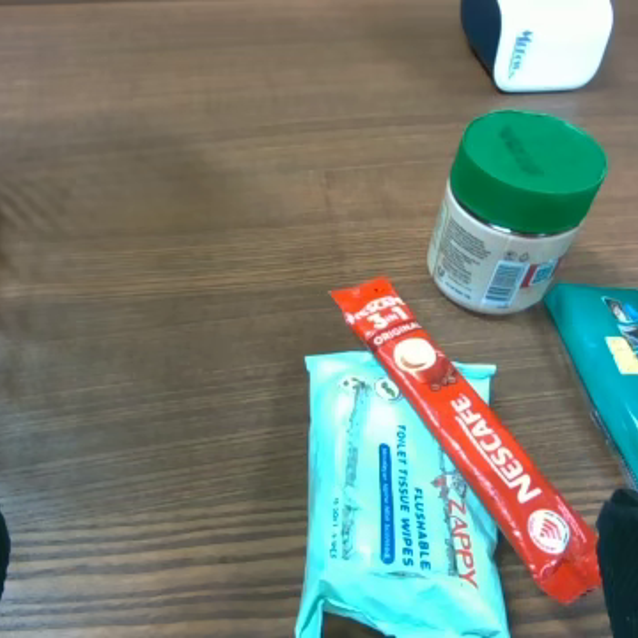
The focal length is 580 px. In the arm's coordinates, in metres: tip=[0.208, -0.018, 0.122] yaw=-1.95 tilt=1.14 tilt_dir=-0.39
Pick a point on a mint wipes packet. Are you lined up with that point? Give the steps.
Mint wipes packet: at (403, 576)
Spot straight below the gripper: below the picture
Error right in the picture ≈ 0.036 m
Error up in the picture ≈ 0.020 m
Picture right, in the arm's axes = (cos(yaw), sin(yaw)) = (cos(-1.95), sin(-1.95)) = (-0.370, -0.929)
Picture up, in the arm's axes = (-sin(yaw), cos(yaw)) = (0.929, -0.370)
Move = error right × picture right + error up × picture up = 0.036 × (-0.370, -0.929) + 0.020 × (0.929, -0.370) = (0.005, -0.041) m
Target = tip + move = (0.208, -0.018) + (0.005, -0.041) = (0.213, -0.059) m
Distance to move = √(0.005² + (-0.041)²) = 0.041 m
Lined up (within 0.02 m)? 0.041 ≥ 0.02, so no
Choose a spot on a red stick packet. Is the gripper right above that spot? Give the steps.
Red stick packet: at (553, 539)
Spot straight below the gripper: below the picture
Error right in the picture ≈ 0.090 m
Error up in the picture ≈ 0.033 m
Picture right, in the arm's axes = (cos(yaw), sin(yaw)) = (cos(-1.95), sin(-1.95)) = (-0.370, -0.929)
Picture up, in the arm's axes = (-sin(yaw), cos(yaw)) = (0.929, -0.370)
Move = error right × picture right + error up × picture up = 0.090 × (-0.370, -0.929) + 0.033 × (0.929, -0.370) = (-0.003, -0.096) m
Target = tip + move = (0.208, -0.018) + (-0.003, -0.096) = (0.205, -0.114) m
Distance to move = √((-0.003)² + (-0.096)²) = 0.096 m
Lined up (within 0.02 m)? 0.096 ≥ 0.02, so no
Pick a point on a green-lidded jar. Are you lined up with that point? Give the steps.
Green-lidded jar: at (529, 165)
Spot straight below the gripper: below the picture
Error right in the picture ≈ 0.101 m
Error up in the picture ≈ 0.180 m
Picture right, in the arm's axes = (cos(yaw), sin(yaw)) = (cos(-1.95), sin(-1.95)) = (-0.370, -0.929)
Picture up, in the arm's axes = (-sin(yaw), cos(yaw)) = (0.929, -0.370)
Move = error right × picture right + error up × picture up = 0.101 × (-0.370, -0.929) + 0.180 × (0.929, -0.370) = (0.130, -0.160) m
Target = tip + move = (0.208, -0.018) + (0.130, -0.160) = (0.338, -0.178) m
Distance to move = √(0.130² + (-0.160)²) = 0.206 m
Lined up (within 0.02 m)? 0.206 ≥ 0.02, so no
